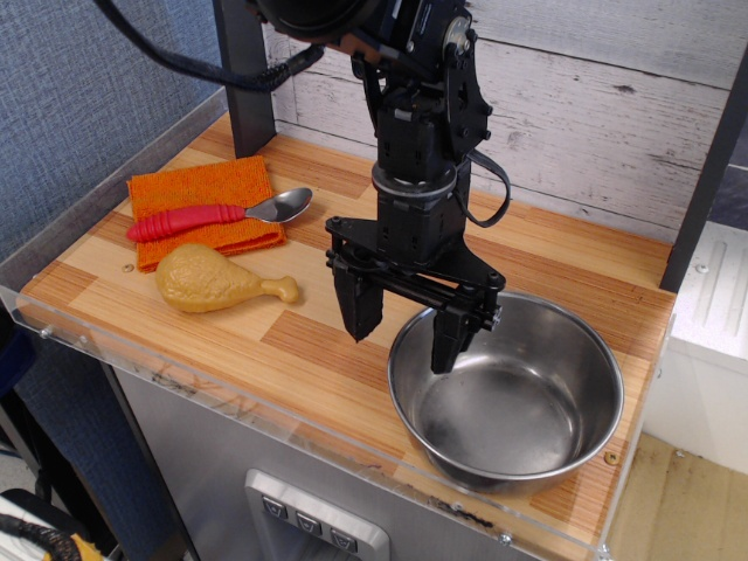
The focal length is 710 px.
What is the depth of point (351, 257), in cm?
37.9
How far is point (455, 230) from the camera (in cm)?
36.8
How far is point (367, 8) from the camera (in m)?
0.219
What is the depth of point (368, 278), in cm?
38.2
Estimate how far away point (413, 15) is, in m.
0.258
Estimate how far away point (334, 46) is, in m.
0.269
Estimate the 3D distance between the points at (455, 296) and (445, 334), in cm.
2.1
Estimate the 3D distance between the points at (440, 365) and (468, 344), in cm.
2.3
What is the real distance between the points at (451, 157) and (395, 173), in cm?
2.7
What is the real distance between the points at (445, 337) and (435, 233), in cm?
5.3
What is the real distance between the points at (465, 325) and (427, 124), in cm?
10.5
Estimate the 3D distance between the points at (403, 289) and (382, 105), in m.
0.102
